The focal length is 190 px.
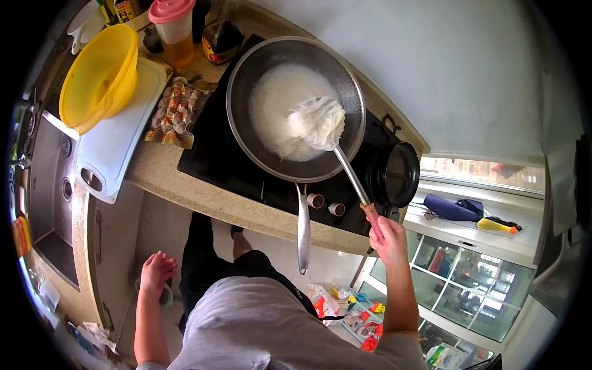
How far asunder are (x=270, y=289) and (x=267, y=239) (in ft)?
3.225

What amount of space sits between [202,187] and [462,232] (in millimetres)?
1725

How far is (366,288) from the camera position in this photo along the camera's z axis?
1702 mm

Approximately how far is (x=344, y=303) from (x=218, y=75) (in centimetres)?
190.6

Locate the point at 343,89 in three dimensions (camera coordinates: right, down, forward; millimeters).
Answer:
(114, -246, 449)

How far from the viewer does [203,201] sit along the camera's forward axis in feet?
1.430

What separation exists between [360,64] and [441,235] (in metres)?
1.591

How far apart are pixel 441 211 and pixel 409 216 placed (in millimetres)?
315

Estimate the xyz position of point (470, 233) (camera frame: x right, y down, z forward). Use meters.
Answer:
(1.372, 0.408, 1.014)

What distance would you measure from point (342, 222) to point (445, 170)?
134.4 centimetres

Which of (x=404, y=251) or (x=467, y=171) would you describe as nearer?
(x=404, y=251)

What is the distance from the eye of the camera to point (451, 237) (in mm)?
1197

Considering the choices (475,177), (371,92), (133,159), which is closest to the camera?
(133,159)

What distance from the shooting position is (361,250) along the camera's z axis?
2.278 feet

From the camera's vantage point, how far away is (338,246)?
645 mm

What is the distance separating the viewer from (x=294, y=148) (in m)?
0.427

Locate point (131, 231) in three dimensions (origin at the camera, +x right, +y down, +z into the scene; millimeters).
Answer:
(-1025, 300, 779)

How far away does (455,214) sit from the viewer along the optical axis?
3.741 ft

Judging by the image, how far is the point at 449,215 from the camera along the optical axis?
117.8cm

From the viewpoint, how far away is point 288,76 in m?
0.411

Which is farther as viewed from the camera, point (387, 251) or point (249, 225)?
point (249, 225)

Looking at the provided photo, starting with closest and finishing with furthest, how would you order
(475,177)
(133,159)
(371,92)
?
(133,159), (371,92), (475,177)

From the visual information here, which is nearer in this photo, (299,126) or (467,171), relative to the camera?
(299,126)
